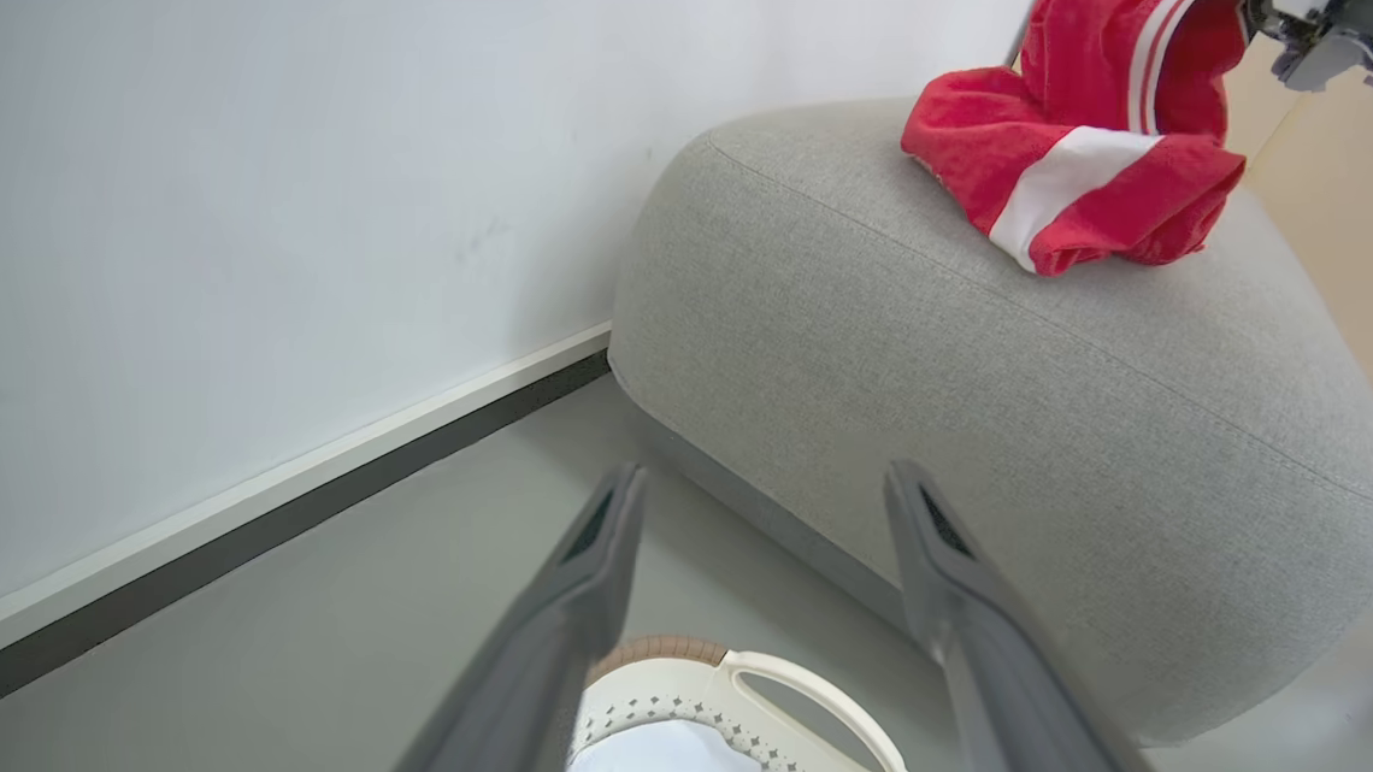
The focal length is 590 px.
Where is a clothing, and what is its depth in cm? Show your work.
Position in the image: (1073, 153)
Endpoints: (907, 125), (1225, 125)
Size in pixels = 1225 - 907 = 318 px
Real size ≈ 18.3 cm
Distance from the camera = focal length * real size / size in pixels = 590 * 18.3 / 318 = 34.0 cm
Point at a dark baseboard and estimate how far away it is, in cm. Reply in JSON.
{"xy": [282, 526], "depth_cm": 43.5}
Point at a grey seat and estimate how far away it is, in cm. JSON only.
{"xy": [1132, 410], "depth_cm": 32.8}
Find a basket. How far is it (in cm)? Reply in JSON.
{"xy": [672, 677], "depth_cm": 32.9}
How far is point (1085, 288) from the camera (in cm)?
35.3
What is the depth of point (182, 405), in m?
0.34
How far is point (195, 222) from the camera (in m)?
0.30
